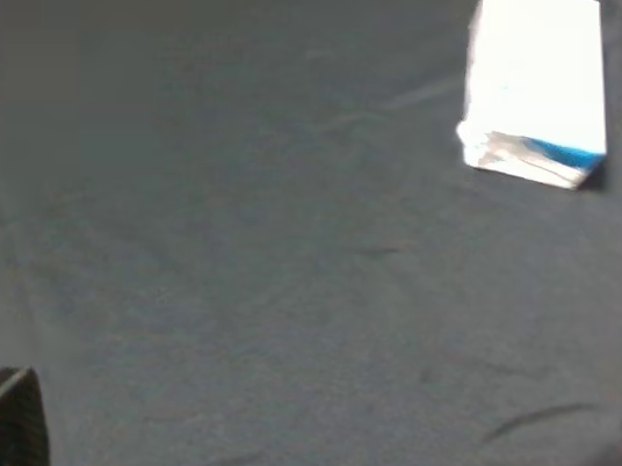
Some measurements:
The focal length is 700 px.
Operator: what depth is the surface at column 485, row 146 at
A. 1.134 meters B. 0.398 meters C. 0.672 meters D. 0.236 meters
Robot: B.
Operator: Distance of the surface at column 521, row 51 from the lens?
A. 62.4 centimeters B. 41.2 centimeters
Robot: B.
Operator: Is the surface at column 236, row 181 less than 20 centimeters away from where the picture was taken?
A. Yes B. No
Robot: B.
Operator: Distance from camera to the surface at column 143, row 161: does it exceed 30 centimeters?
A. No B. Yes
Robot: B.
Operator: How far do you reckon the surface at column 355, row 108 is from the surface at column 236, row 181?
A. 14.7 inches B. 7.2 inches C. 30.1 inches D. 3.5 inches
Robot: D.
